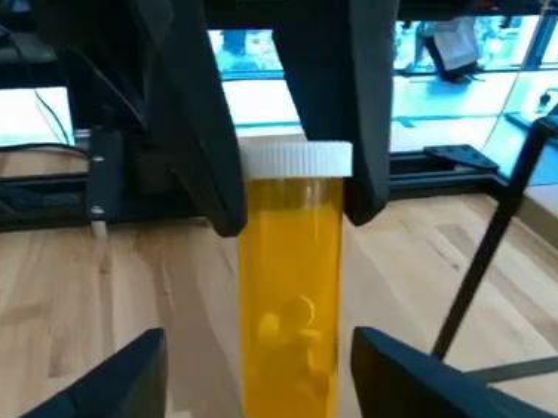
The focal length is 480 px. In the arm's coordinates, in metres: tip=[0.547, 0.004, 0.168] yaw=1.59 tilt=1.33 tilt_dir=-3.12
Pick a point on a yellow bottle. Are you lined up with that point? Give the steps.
Yellow bottle: at (294, 279)
Spot straight below the gripper: (267, 346)
Gap right in the picture ≈ 0.004 m
Gap up in the picture ≈ -0.002 m
Picture right, in the arm's axes = (cos(yaw), sin(yaw)) = (cos(1.59), sin(1.59)) = (-0.019, 1.000)
Picture up, in the arm's axes = (-sin(yaw), cos(yaw)) = (-1.000, -0.019)
Move = gap right × picture right + gap up × picture up = 0.004 × (-0.019, 1.000) + (-0.002) × (-1.000, -0.019) = (0.002, 0.004) m
Goal = tip + move = (0.547, 0.004) + (0.002, 0.004) = (0.549, 0.008) m
Length of the move = √(0.002² + 0.004²) = 0.004 m
Lined up (within 0.02 m)? 0.004 < 0.02, so yes
